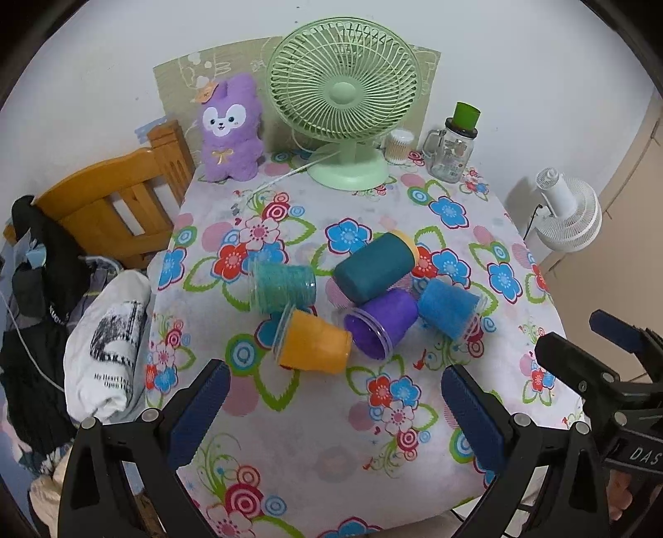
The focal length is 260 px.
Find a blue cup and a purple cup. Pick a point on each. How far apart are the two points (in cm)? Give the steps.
Blue cup: at (449, 310), depth ≈ 29.2 cm
Purple cup: at (381, 320), depth ≈ 26.7 cm
Offset across the image ≈ 9.3 cm
Depth offset = 29.2 - 26.7 = 2.5 cm
Total distance = √(offset across the image² + depth offset²) = √(9.3² + 2.5²) = 9.6 cm
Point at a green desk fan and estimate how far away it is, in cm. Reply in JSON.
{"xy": [344, 99], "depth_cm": 27.0}
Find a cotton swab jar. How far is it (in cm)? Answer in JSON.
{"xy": [398, 145], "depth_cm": 48.7}
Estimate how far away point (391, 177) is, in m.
0.500
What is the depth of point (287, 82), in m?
0.257
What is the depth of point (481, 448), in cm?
6.7
